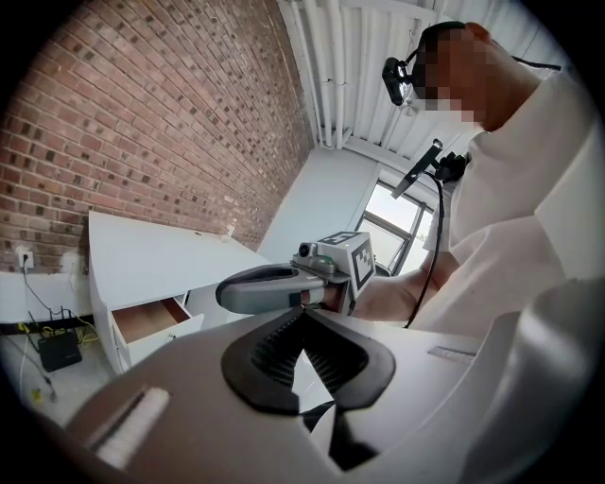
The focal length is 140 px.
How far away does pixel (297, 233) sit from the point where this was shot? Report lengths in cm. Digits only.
216

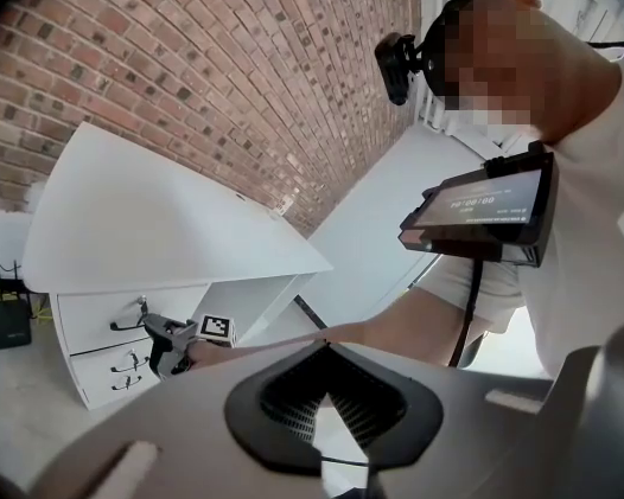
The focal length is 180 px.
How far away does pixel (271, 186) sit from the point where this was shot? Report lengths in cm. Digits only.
113

